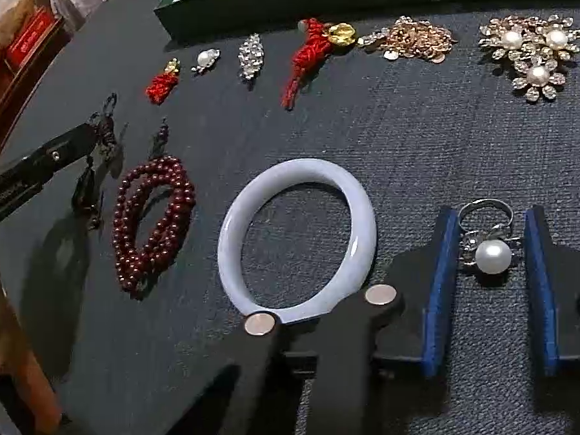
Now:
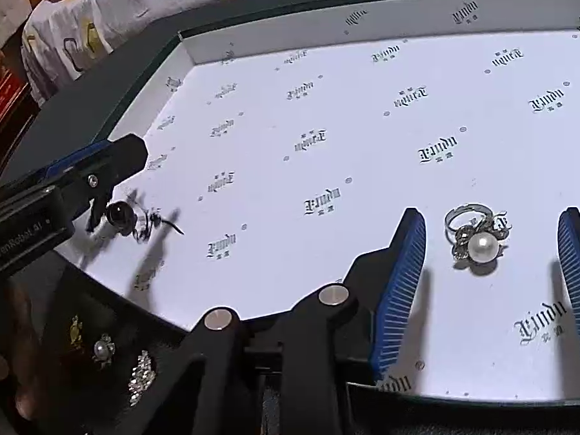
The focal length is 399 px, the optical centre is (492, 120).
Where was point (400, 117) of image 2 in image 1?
out of view
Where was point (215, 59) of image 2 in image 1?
out of view
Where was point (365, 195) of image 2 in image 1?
out of view
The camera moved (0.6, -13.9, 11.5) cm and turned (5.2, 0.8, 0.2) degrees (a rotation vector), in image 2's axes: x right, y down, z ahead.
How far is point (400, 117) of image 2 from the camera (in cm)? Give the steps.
Match in image 1: out of view, so can't triangulate
Estimated depth ≈ 20.1 cm
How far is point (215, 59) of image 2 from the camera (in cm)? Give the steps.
Match in image 1: out of view, so can't triangulate
Estimated depth ≈ 27.0 cm
